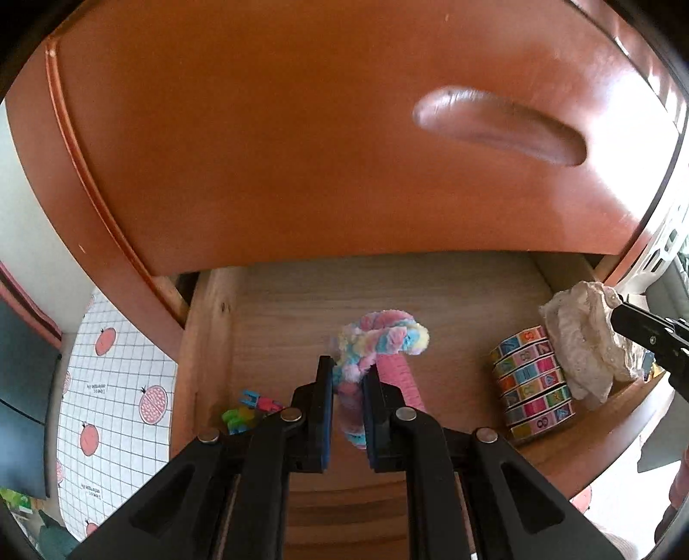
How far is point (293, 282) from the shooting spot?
0.822ft

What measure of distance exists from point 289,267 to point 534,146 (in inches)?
9.06

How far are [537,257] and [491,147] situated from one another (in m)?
0.259

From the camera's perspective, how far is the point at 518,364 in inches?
6.13

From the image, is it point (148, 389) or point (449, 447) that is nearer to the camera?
point (449, 447)

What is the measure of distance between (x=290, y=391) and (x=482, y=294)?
0.206 m

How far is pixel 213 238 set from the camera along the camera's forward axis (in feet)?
0.369

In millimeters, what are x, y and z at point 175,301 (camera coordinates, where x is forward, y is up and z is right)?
(153, -3, -112)

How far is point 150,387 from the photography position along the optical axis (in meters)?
0.356

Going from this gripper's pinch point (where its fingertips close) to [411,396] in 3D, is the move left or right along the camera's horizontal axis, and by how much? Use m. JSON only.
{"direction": "right", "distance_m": 0.044}

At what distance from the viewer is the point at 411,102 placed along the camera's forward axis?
0.239 feet

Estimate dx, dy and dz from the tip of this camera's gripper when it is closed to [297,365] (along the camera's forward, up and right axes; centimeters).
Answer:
(7.2, -2.0, -3.6)

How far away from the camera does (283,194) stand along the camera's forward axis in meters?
0.100

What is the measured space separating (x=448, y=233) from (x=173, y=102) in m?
0.136

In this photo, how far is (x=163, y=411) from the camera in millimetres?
335

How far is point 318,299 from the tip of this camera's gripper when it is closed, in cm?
11.6

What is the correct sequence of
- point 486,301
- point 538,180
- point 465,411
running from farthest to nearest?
point 486,301 → point 465,411 → point 538,180

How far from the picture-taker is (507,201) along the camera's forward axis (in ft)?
0.360

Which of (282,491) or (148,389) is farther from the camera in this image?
(148,389)

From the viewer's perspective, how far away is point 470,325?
0.744 feet

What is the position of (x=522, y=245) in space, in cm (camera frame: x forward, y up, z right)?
(13.6, 3.2, 11.2)

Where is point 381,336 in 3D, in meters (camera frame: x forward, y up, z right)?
(0.106, -0.016, 0.016)

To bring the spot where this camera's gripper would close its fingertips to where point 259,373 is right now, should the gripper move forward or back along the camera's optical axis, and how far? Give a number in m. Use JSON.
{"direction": "forward", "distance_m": 0.067}

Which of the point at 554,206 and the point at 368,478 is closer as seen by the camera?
the point at 554,206

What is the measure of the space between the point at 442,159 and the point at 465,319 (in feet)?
0.574

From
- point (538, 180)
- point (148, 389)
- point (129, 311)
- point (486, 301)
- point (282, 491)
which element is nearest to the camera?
point (282, 491)

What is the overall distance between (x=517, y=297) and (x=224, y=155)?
0.291m
